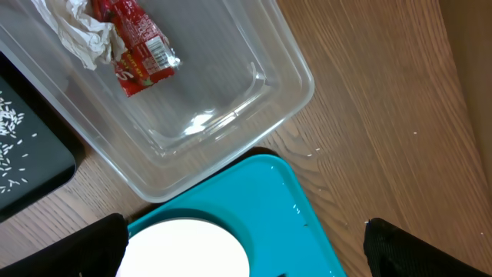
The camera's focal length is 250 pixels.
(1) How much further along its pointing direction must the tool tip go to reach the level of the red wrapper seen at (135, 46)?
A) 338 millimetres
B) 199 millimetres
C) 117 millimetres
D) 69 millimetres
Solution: B)
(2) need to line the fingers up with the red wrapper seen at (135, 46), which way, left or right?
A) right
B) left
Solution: B)
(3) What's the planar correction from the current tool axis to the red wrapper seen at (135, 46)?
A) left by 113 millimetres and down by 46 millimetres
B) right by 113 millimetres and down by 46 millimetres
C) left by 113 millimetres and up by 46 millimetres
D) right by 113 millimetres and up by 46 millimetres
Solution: C)
